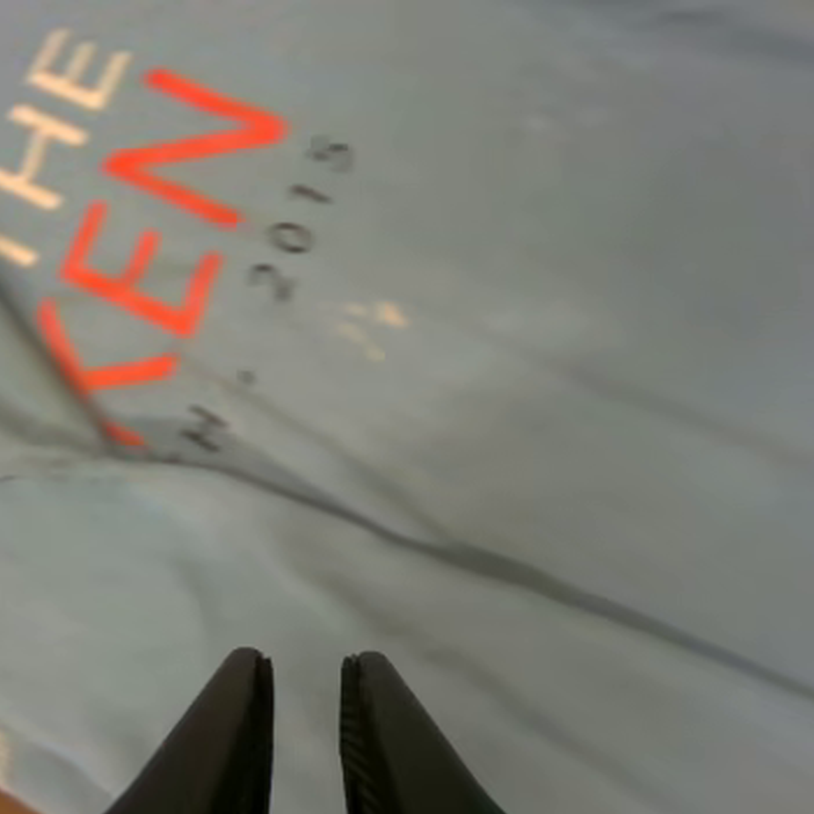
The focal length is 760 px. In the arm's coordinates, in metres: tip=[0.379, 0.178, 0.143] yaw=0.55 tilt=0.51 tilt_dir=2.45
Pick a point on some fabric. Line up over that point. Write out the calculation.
Fabric: pixel (453, 335)
Spot straight below the gripper: (388, 548)
Gap right in the image ≈ 0.020 m
Gap up in the image ≈ 0.067 m
Image right, in the arm's axes = (cos(yaw), sin(yaw)) = (cos(0.55), sin(0.55)) = (0.853, 0.523)
Image up, in the arm's axes = (-sin(yaw), cos(yaw)) = (-0.523, 0.853)
Move = gap right * image right + gap up * image up = 0.020 * (0.853, 0.523) + 0.067 * (-0.523, 0.853) = (-0.018, 0.068) m
Target = tip + move = (0.379, 0.178) + (-0.018, 0.068) = (0.361, 0.246) m
Length of the move = sqrt((-0.018)^2 + 0.068^2) = 0.070 m
Lined up already (within 0.02 m)? 0.070 >= 0.02, so no
